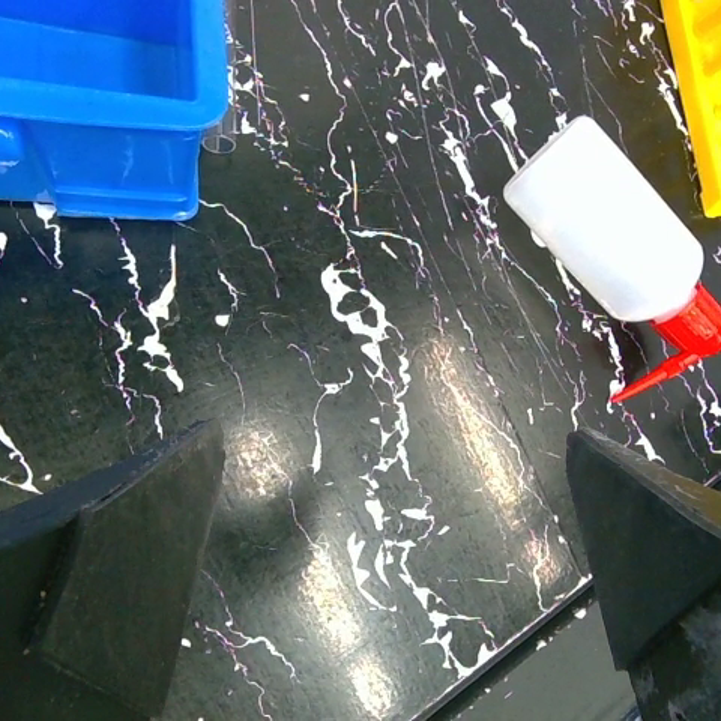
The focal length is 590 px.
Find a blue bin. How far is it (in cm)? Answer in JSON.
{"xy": [77, 105], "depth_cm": 17.1}
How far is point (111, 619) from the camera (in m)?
0.09
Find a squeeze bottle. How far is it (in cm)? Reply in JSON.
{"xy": [580, 196], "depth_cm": 29.1}
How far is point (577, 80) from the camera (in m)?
0.38
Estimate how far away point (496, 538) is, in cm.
29.0
